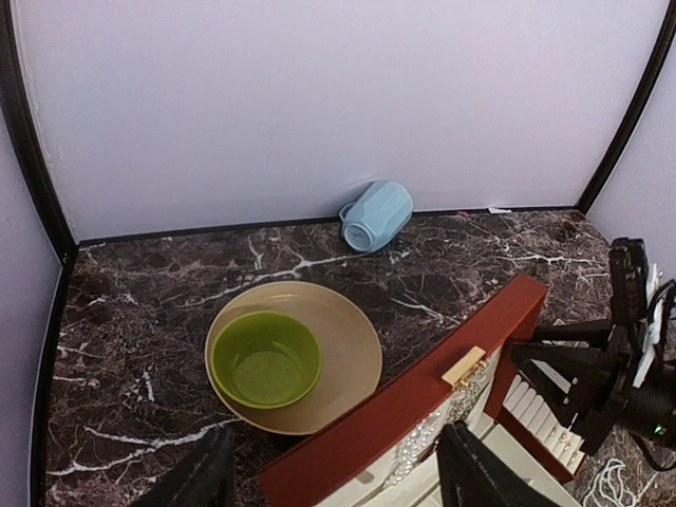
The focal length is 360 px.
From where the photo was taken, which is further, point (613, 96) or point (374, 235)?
point (613, 96)

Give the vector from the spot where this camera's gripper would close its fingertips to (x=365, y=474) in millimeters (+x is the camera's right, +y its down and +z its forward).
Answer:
(18, 70, 86)

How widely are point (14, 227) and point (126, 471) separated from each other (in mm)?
342

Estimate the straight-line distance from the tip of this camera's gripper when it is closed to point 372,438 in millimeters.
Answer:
76

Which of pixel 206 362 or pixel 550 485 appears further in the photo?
pixel 206 362

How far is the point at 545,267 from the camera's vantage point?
0.600 m

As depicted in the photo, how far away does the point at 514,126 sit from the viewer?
23.29 inches

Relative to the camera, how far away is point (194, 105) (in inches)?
16.83

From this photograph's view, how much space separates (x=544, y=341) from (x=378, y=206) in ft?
1.044

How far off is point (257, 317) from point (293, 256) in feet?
0.540

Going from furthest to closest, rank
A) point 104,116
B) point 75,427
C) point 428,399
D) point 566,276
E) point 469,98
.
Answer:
1. point 566,276
2. point 469,98
3. point 104,116
4. point 75,427
5. point 428,399

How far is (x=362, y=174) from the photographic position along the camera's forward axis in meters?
0.586

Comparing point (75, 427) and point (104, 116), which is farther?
point (104, 116)

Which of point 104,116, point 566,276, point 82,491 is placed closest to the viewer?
point 82,491

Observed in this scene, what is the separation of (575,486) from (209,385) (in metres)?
0.464

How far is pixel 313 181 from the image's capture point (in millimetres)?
568

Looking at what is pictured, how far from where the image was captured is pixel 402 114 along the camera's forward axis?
0.523m

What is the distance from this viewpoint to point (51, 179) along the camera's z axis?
0.424 metres

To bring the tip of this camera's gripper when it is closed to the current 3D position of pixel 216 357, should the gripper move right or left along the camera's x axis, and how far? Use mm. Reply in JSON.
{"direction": "left", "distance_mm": 117}

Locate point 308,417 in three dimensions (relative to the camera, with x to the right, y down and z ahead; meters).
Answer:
(-0.021, 0.169, 0.351)

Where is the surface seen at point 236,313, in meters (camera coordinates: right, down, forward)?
(-0.113, 0.070, 0.426)

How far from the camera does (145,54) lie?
0.359 m

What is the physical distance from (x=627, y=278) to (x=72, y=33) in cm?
58.9

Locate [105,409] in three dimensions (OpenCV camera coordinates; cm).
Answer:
(-24.8, 17.1, 32.3)

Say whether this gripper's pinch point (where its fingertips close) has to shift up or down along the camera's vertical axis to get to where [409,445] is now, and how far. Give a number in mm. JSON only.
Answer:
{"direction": "down", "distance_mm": 63}

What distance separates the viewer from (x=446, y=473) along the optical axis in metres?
0.073

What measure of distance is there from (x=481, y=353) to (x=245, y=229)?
1.441ft
